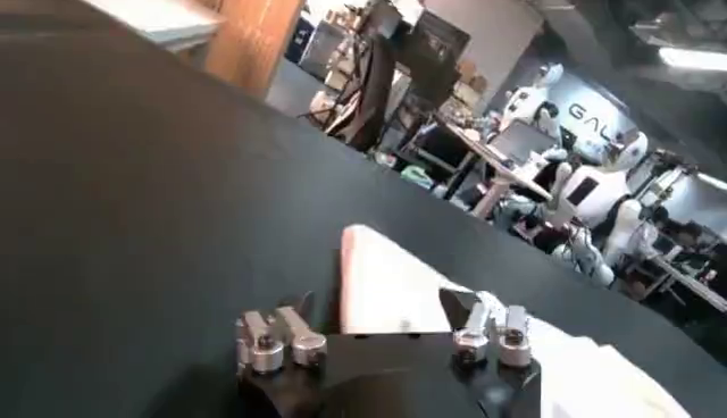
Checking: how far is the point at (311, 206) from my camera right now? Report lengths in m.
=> 0.34
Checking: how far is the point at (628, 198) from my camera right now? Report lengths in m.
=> 1.87
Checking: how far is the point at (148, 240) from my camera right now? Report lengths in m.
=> 0.21
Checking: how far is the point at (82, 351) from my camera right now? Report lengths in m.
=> 0.14
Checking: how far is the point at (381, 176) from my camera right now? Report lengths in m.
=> 0.52
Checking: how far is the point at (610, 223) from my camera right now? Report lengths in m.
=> 1.89
